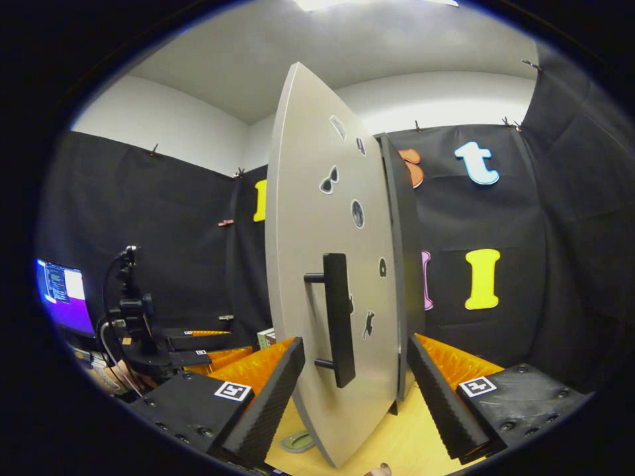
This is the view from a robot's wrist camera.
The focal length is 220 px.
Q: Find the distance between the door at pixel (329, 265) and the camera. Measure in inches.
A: 6.5 inches
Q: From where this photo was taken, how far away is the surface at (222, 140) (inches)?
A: 64.5 inches
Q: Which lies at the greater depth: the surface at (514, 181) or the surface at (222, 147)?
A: the surface at (222, 147)
